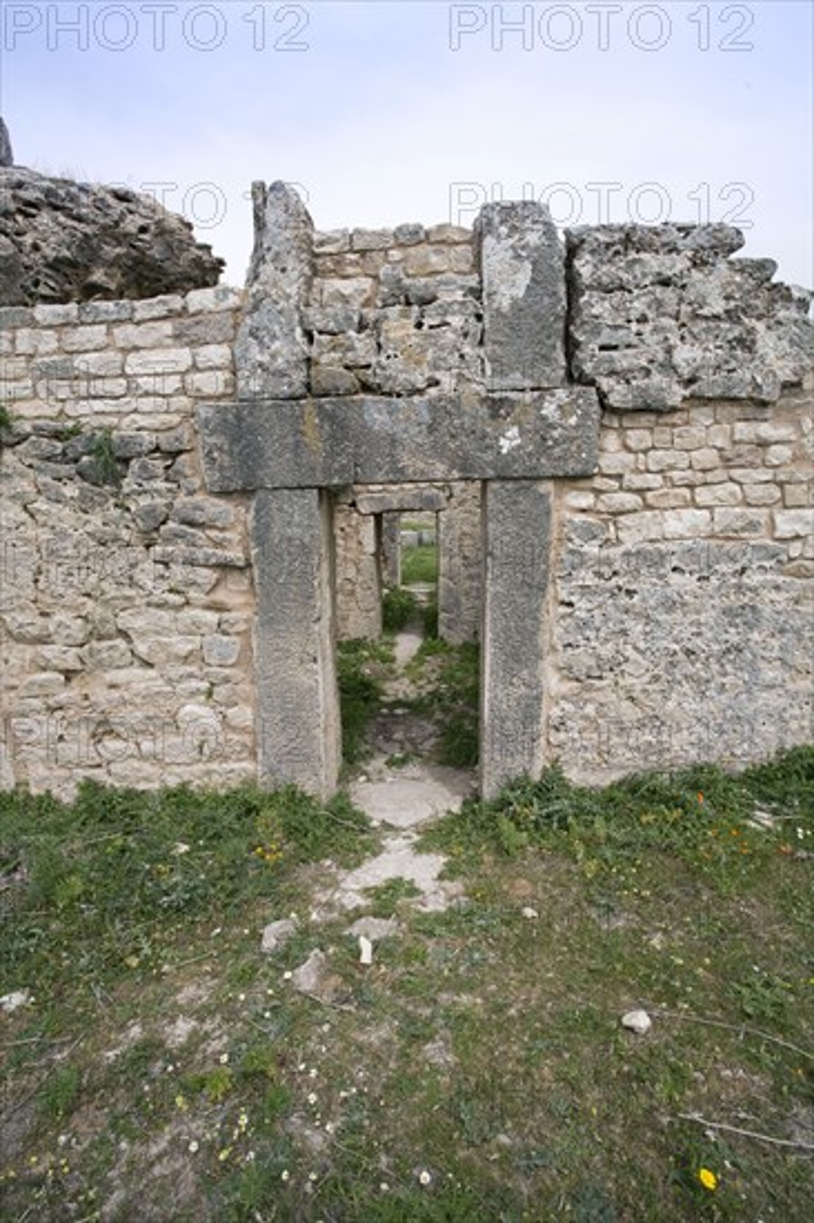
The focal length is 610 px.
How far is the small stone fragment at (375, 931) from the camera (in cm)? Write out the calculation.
Edge pixels: (348, 928), (396, 933)
Real size ~ 23.4 cm
Size in pixels = sqrt((396 - 348)**2 + (933 - 928)**2) = 48 px
Depth = focal length * real size / size in pixels = 610 * 23.4 / 48 = 297.4 cm
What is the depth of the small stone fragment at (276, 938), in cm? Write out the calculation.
Edge pixels: (291, 917), (261, 951)
Real size ~ 21.3 cm
Size in pixels = sqrt((291 - 261)**2 + (951 - 917)**2) = 45 px
Depth = focal length * real size / size in pixels = 610 * 21.3 / 45 = 288.7 cm
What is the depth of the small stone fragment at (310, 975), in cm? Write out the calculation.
Edge pixels: (325, 956), (294, 988)
Real size ~ 19.1 cm
Size in pixels = sqrt((325 - 294)**2 + (988 - 956)**2) = 45 px
Depth = focal length * real size / size in pixels = 610 * 19.1 / 45 = 258.9 cm
